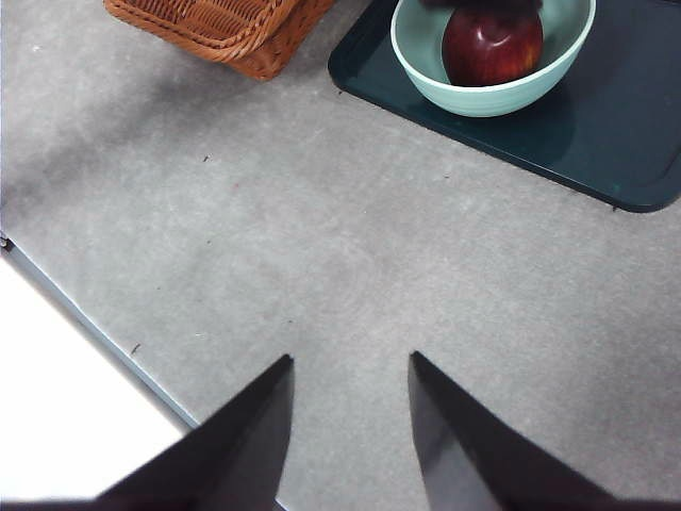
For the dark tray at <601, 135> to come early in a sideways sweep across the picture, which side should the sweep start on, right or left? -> right
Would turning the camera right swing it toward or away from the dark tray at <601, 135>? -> toward
